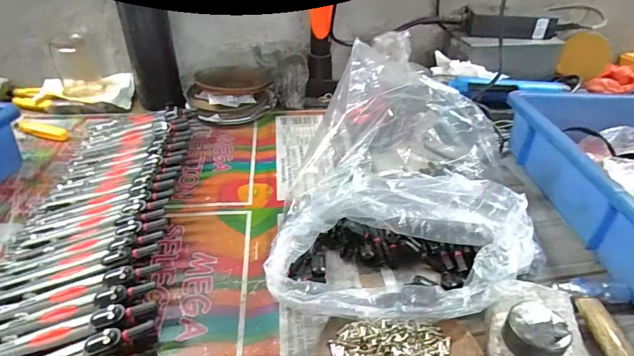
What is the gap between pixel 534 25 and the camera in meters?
0.620

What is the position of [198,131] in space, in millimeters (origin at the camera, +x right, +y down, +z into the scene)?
(-165, -65, 565)

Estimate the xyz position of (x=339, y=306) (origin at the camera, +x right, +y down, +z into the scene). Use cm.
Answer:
(1.7, 9.5, 29.9)

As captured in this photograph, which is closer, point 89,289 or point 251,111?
point 89,289

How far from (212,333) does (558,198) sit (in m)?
0.378

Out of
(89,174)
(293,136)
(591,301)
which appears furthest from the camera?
(293,136)

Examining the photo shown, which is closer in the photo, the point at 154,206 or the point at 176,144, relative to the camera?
the point at 154,206

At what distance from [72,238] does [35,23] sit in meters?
0.427

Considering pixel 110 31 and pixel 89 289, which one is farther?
pixel 110 31

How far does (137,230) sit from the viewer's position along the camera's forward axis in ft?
1.120

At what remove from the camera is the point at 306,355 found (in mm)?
292

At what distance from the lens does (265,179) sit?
0.477 meters

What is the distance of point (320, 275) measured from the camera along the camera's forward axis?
1.162 ft

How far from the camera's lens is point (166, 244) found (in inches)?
15.13

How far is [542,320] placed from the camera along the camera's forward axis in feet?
0.893

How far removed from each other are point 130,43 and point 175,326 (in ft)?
1.384

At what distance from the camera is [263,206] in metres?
0.436

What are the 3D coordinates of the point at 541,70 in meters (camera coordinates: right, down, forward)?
(0.357, -0.171, 0.644)

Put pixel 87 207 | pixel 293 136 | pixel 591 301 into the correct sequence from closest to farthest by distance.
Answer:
pixel 591 301
pixel 87 207
pixel 293 136

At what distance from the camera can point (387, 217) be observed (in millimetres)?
373

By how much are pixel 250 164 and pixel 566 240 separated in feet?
1.165

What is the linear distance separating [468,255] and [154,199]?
0.949 ft

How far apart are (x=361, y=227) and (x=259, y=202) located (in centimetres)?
12.4
